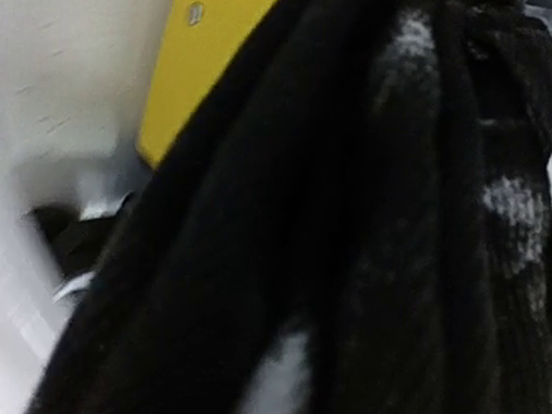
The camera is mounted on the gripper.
- If I'm looking through this camera, how far away is the surface at (63, 8)?
a) 8 in b) 23 in c) 11 in d) 16 in
- a
- Check whether the distance from the camera to the surface at (175, 168) is below 1 in.
a) Yes b) No
- b
- Which is nearer to the camera, would you say: the surface at (21, 114) or the surface at (258, 320)?
a) the surface at (258, 320) b) the surface at (21, 114)
- a
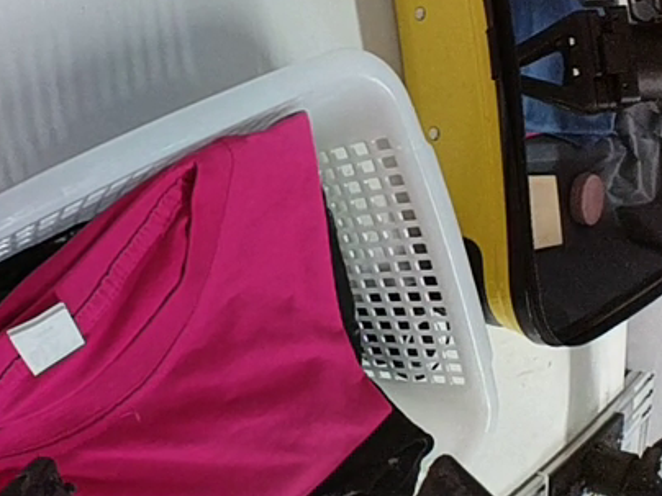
- If I'm looking through this camera, how far away is the surface at (66, 40)?
a) 6 in b) 18 in c) 4 in d) 10 in
- d
- Check whether the distance from the camera to the surface at (284, 28) is below 8 in.
a) No b) Yes
- a
- Which is nearer to the camera, would you say: the surface at (500, 450) or the surface at (497, 117)?
a) the surface at (497, 117) b) the surface at (500, 450)
- a
